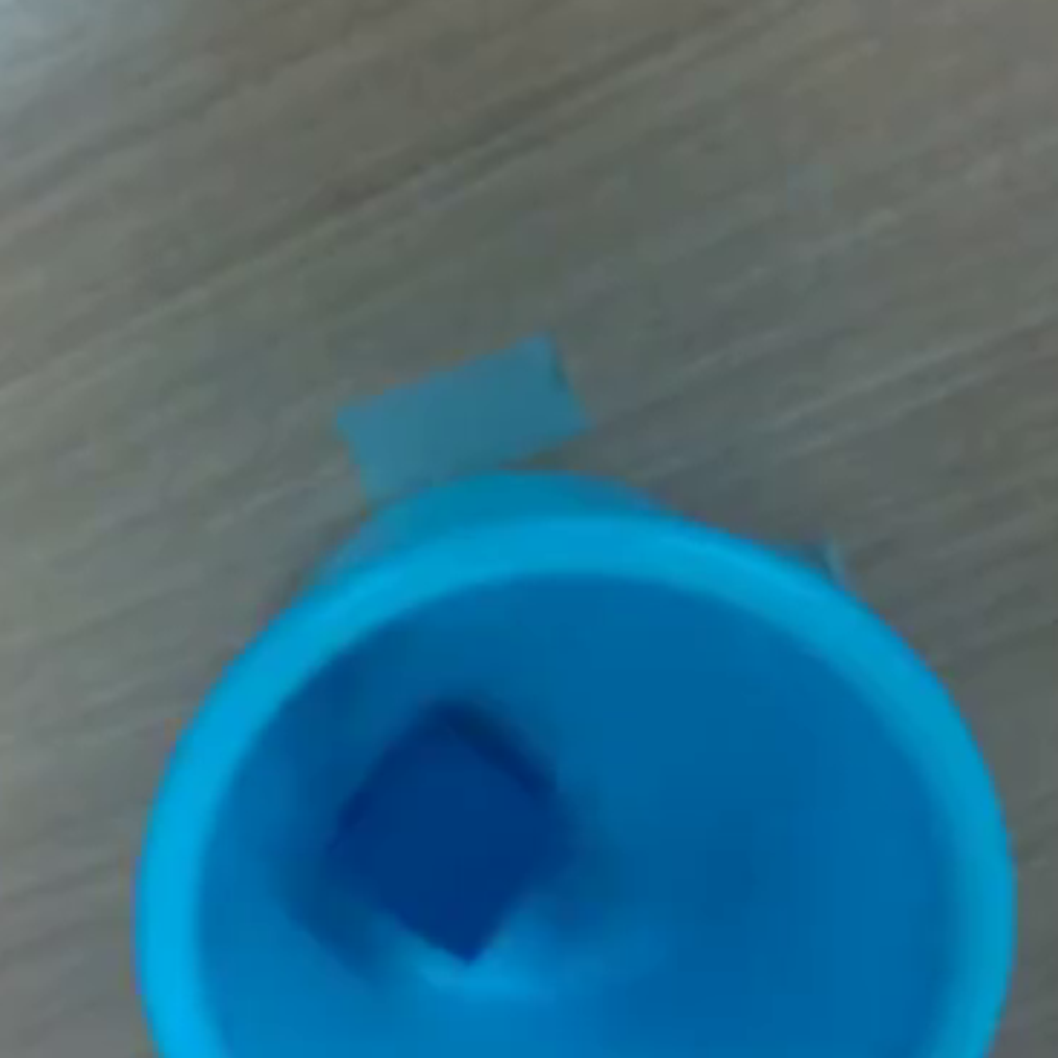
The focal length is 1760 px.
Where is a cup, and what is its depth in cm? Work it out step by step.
Location: (206, 788)
Edge pixels: (154, 805), (998, 805)
Apparent size = 998 − 154 = 844 px
True size ≈ 9.6 cm
Depth = focal length × true size / apparent size = 1760 × 9.6 / 844 = 20.0 cm
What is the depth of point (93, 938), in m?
0.284
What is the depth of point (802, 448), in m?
0.262
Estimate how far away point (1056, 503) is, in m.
0.264
